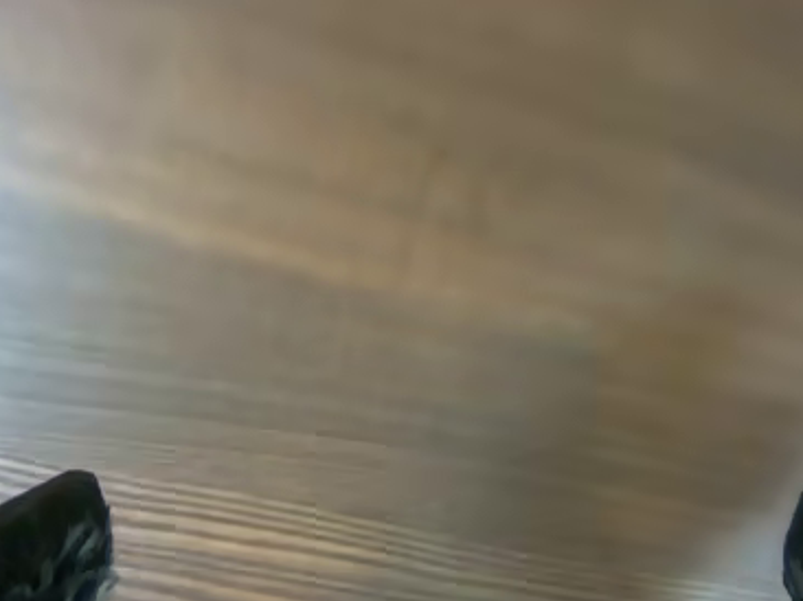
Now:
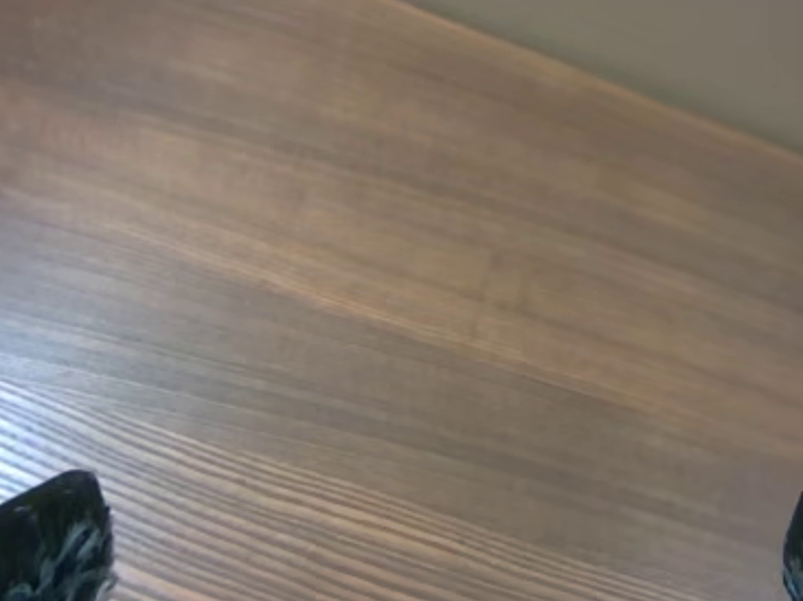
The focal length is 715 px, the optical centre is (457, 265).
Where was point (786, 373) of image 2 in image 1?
[785, 287]
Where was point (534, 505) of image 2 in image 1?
[472, 492]
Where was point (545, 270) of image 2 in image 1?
[500, 165]
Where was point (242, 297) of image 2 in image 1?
[66, 239]
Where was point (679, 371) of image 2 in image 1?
[660, 296]
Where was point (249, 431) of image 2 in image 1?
[92, 439]
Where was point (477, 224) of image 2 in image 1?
[409, 99]
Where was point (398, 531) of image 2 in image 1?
[301, 548]
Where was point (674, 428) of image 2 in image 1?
[647, 373]
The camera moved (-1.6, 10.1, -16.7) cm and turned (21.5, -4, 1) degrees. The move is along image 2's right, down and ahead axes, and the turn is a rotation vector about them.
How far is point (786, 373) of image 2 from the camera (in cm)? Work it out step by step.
Same point in image 1: (785, 287)
Lens distortion: small
Without the rotation = (785, 287) rotated by (-21.5, 4, -1) degrees = (883, 572)
Parallax in y = 572 - 373 = 199 px
Pixels from centre = 572 - 265 = 307 px
Depth = (focal length × move down - pixels from centre × move ahead) / parallax = (715 × 10.1 - 307 × (-16.7)) / 199 = (7221.5 - (-5126.9)) / 199 = 12348.4 / 199 = 62.1 cm
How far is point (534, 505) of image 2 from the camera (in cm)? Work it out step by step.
Same point in image 1: (472, 492)
Lens distortion: small
Without the rotation = (472, 492) rotated by (-21.5, 4, -1) degrees = (540, 848)
Parallax in y = 848 - 505 = 343 px
Pixels from centre = 848 - 265 = 583 px
Depth = (focal length × move down - pixels from centre × move ahead) / parallax = (715 × 10.1 - 583 × (-16.7)) / 343 = (7221.5 - (-9736.1)) / 343 = 16957.6 / 343 = 49.4 cm
